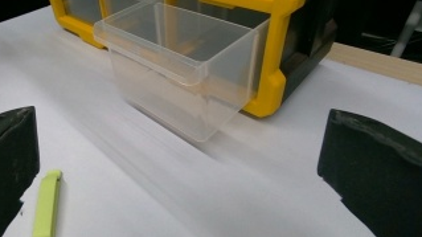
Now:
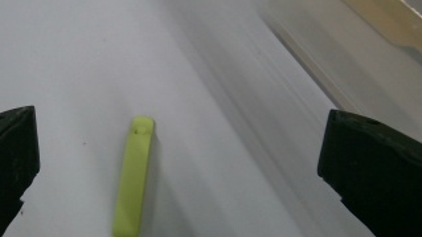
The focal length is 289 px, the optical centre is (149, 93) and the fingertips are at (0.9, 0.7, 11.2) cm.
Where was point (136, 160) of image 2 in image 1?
[48, 194]
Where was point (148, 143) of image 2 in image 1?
[56, 182]
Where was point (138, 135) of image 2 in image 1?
[50, 180]
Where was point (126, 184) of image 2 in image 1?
[41, 209]
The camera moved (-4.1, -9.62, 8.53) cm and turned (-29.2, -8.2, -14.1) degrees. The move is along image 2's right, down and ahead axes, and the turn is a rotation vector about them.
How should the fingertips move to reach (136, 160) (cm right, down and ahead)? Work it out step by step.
Match in image 1: (48, 194)
Lens distortion: small
Corrected for the turn = (48, 194) rotated by (29.2, 8.2, 14.1) degrees = (92, 22)
Disparity in y = 22 − 160 = -138 px
Pixels from centre = 22 − 93 = -71 px
Depth = (focal length × move down − pixels from centre × move ahead) ÷ disparity = (289 × (-9.62) − (-71) × 8.53) ÷ (-138) = (-2780.18 − (-605.63)) ÷ (-138) = -2174.55 ÷ (-138) = 15.8 cm
Right of the camera = (x − centre x) × depth ÷ focal length = (136 − 149) × 15.8 ÷ 289 = -0.7 cm
Down from the camera = (y − centre y) × depth ÷ focal length = (160 − 93) × 15.8 ÷ 289 = 3.7 cm
From the fingertips = (right, down, depth) − fingertips = (-0.7, 3.7, 15.8) − (0.9, 0.7, 11.2) = (-1.6, 3.0, 4.6) cm
Would the fingertips close on that exact spot? no
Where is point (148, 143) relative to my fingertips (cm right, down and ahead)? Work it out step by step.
Match in image 1: (56, 182)
Lens distortion: small
Corrected for the turn = (56, 182) rotated by (29.2, 8.2, 14.1) degrees = (101, 12)
Disparity in y = 12 − 143 = -131 px
Pixels from centre = 12 − 93 = -81 px
Depth = (focal length × move down − pixels from centre × move ahead) ÷ disparity = (289 × (-9.62) − (-81) × 8.53) ÷ (-131) = (-2780.18 − (-690.93)) ÷ (-131) = -2089.25 ÷ (-131) = 15.9 cm
Right of the camera = (x − centre x) × depth ÷ focal length = (148 − 149) × 15.9 ÷ 289 = -0.1 cm
Down from the camera = (y − centre y) × depth ÷ focal length = (143 − 93) × 15.9 ÷ 289 = 2.8 cm
From the fingertips = (right, down, depth) − fingertips = (-0.1, 2.8, 15.9) − (0.9, 0.7, 11.2) = (-1.0, 2.1, 4.7) cm
Would the fingertips close on that exact spot? no
